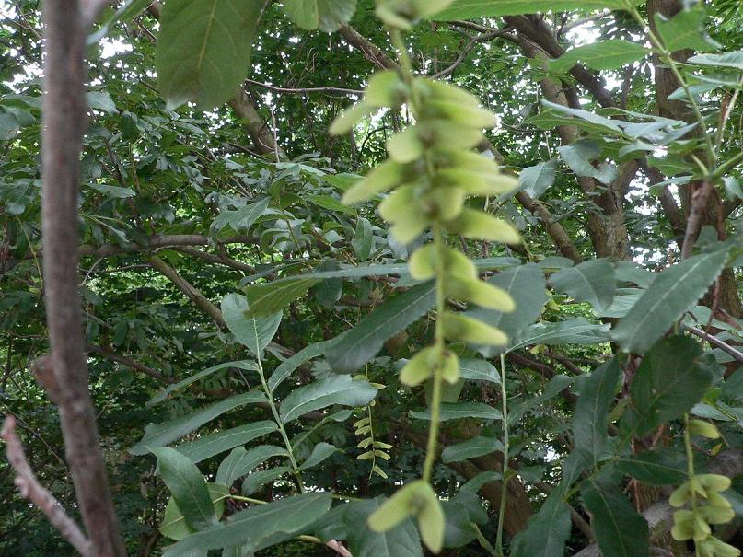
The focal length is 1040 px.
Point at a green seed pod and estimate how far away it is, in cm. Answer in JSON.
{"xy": [482, 227], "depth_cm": 28.2}
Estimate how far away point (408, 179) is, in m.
0.28
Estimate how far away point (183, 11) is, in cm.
41.9
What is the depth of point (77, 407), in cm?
23.9
